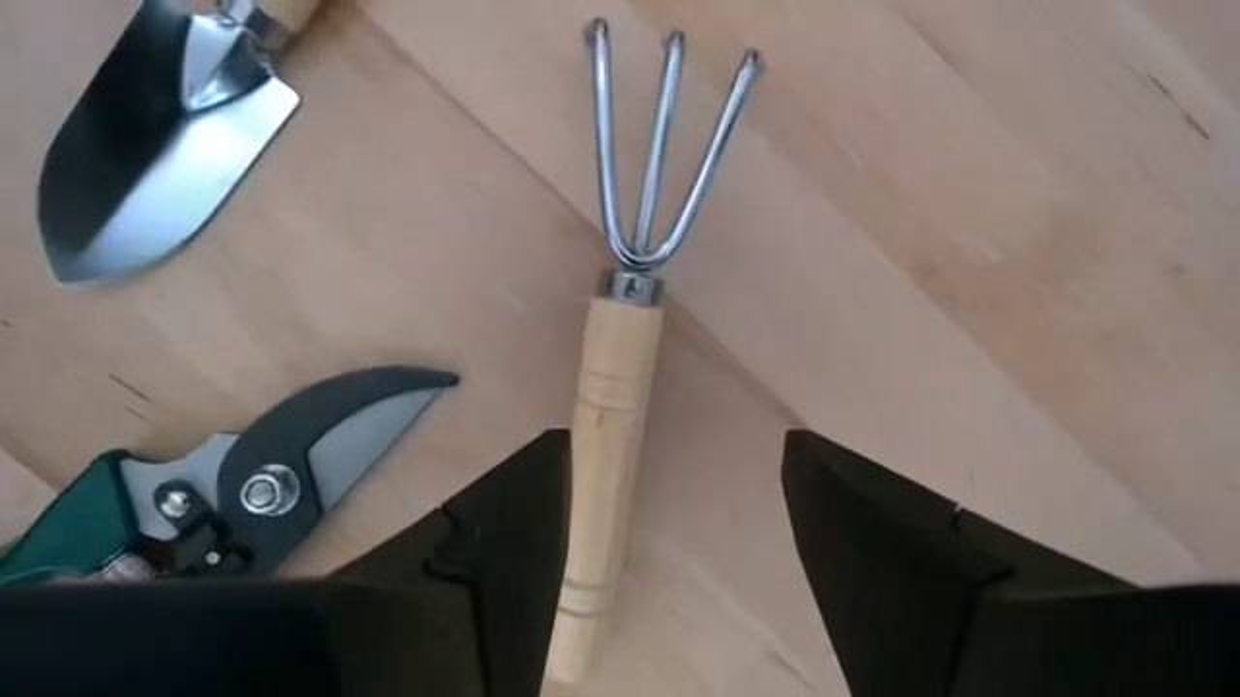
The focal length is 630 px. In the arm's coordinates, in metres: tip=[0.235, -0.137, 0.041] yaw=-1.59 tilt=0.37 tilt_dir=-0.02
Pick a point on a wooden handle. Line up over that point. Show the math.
Wooden handle: at (622, 326)
Where the gripper would land: (665, 432)
Gap right in the image ≈ -0.010 m
Gap up in the image ≈ 0.026 m
Image right, in the arm's axes = (cos(yaw), sin(yaw)) = (cos(-1.59), sin(-1.59)) = (-0.019, -1.000)
Image up, in the arm's axes = (-sin(yaw), cos(yaw)) = (1.000, -0.019)
Move = gap right × image right + gap up × image up = -0.010 × (-0.019, -1.000) + 0.026 × (1.000, -0.019) = (0.026, 0.010) m
Target = tip + move = (0.235, -0.137) + (0.026, 0.010) = (0.261, -0.127) m
Distance to move = √(0.026² + 0.010²) = 0.028 m
Lined up before moving (within 0.02 m)? 0.028 ≥ 0.02, so no
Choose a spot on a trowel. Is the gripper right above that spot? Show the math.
Trowel: at (186, 105)
Where the gripper would land: (665, 432)
Gap right in the image ≈ -0.113 m
Gap up in the image ≈ 0.079 m
Image right, in the arm's axes = (cos(yaw), sin(yaw)) = (cos(-1.59), sin(-1.59)) = (-0.019, -1.000)
Image up, in the arm's axes = (-sin(yaw), cos(yaw)) = (1.000, -0.019)
Move = gap right × image right + gap up × image up = -0.113 × (-0.019, -1.000) + 0.079 × (1.000, -0.019) = (0.081, 0.111) m
Target = tip + move = (0.235, -0.137) + (0.081, 0.111) = (0.316, -0.026) m
Distance to move = √(0.081² + 0.111²) = 0.137 m
Lined up (within 0.02 m)? 0.137 ≥ 0.02, so no
